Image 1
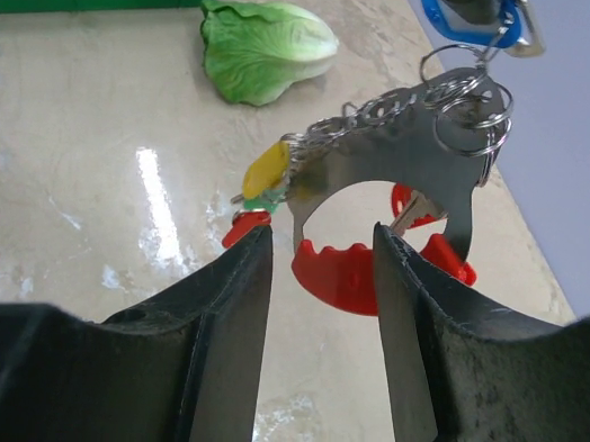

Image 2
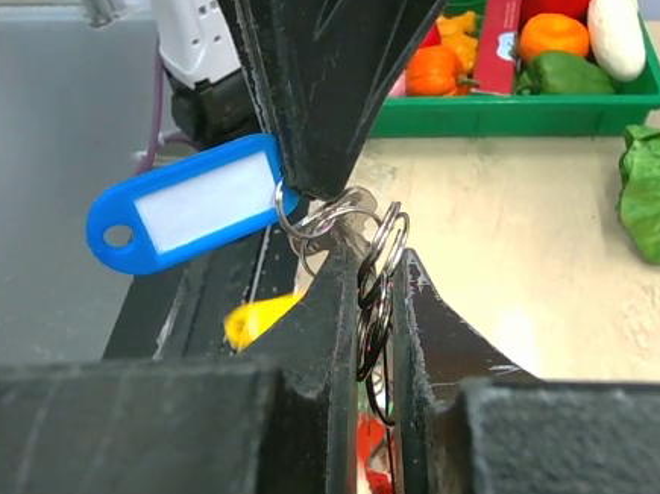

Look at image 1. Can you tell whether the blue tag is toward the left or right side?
Right.
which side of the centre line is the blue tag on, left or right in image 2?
Left.
